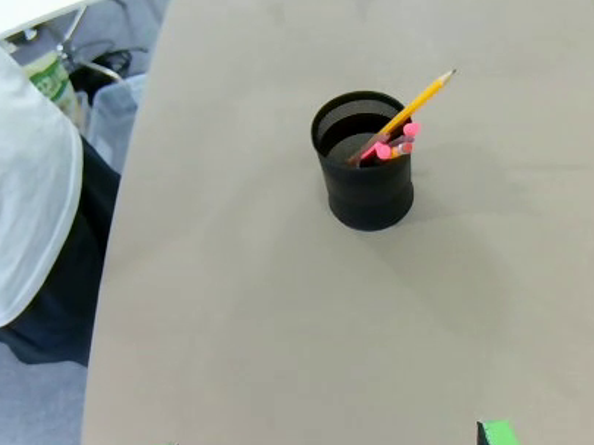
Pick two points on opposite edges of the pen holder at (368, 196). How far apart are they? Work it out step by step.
True span ≈ 12.5 cm
Edges: (353, 93), (373, 230)
Span in pixels = √((373 - 353)² + (230 - 93)²) = 138 px
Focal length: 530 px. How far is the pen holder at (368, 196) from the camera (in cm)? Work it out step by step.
Distance = focal length · true span / span in pixels = 530 · 12.5 / 138 = 48.0 cm
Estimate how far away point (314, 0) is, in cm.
62.8
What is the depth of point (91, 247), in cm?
75.6
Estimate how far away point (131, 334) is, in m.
0.495
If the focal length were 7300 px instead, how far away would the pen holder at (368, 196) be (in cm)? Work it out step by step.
Distance = focal length · true span / span in pixels = 7300 · 12.5 / 138 = 661.2 cm
